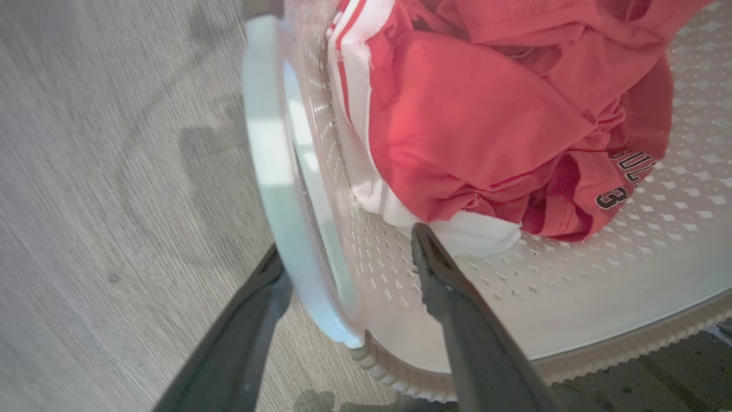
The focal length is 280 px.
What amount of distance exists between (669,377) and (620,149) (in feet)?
0.928

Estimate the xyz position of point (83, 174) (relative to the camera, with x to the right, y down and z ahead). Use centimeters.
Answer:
(-24.4, -2.1, 23.3)

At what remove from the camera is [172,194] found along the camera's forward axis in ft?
0.817

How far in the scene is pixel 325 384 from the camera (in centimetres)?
35.7

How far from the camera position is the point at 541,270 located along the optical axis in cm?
17.2

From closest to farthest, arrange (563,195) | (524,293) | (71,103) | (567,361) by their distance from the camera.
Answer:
(567,361) < (524,293) < (563,195) < (71,103)

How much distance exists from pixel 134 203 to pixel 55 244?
9.1 centimetres

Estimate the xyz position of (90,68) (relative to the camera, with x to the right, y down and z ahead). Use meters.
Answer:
(-0.214, -0.102, 0.207)

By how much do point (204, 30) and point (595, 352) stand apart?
0.315 meters

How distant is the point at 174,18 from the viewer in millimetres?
203

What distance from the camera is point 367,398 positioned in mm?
367

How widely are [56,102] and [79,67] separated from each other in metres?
0.036

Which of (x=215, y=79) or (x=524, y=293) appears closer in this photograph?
(x=524, y=293)

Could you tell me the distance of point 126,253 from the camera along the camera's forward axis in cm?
26.1

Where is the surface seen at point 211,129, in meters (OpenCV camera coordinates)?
(-0.130, -0.058, 0.234)

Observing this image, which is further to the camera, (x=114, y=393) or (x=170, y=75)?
(x=114, y=393)

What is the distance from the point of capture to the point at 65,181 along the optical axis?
0.232 metres

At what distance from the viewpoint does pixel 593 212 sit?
0.184m

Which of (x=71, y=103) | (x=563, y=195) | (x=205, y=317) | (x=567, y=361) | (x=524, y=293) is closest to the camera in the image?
(x=567, y=361)

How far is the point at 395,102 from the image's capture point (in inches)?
6.11

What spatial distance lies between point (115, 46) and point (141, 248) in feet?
0.578

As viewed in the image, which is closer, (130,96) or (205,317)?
(130,96)

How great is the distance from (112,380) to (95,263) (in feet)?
0.524
